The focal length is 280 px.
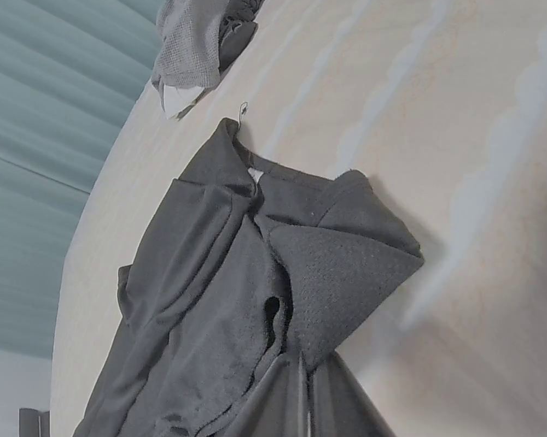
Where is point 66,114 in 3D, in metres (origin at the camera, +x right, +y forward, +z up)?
(-1.120, 1.288, 0.535)

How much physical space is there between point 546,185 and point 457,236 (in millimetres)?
38

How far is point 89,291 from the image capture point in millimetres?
545

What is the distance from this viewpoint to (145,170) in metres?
0.476

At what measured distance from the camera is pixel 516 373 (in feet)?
0.212

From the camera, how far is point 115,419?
0.253 m

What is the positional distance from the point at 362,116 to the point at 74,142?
1732mm

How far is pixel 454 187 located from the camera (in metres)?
0.099

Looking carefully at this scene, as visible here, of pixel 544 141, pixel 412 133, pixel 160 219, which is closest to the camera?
pixel 544 141

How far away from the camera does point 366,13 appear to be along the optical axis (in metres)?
0.179

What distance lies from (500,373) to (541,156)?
0.078 metres

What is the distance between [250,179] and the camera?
19.2 centimetres

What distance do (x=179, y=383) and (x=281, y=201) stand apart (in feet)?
0.442

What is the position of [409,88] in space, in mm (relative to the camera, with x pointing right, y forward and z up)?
(71, 131, 69)

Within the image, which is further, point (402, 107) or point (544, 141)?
point (402, 107)

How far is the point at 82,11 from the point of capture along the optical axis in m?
1.054

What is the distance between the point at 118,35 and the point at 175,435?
65.87 inches

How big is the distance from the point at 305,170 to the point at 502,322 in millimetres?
129

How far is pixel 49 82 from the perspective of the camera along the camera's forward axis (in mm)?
1161

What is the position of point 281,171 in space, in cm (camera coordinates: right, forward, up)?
(0.5, 18.3, 3.1)

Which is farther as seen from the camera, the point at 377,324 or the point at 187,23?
the point at 187,23

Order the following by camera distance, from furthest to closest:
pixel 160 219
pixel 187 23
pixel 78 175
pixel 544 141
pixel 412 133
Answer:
pixel 78 175
pixel 187 23
pixel 160 219
pixel 412 133
pixel 544 141

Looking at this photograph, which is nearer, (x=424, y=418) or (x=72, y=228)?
(x=424, y=418)
